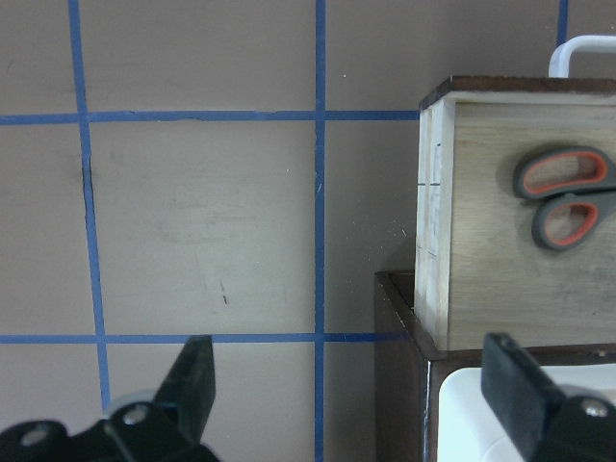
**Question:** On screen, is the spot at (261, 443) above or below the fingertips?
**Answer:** Below.

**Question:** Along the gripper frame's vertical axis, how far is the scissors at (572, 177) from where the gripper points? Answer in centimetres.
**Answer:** Up by 4.0 centimetres.

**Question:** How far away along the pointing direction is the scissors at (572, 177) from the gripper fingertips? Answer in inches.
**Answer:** 7.7 inches.

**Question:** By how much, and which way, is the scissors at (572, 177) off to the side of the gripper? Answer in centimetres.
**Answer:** Right by 17.7 centimetres.

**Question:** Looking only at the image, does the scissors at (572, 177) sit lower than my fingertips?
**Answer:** No.

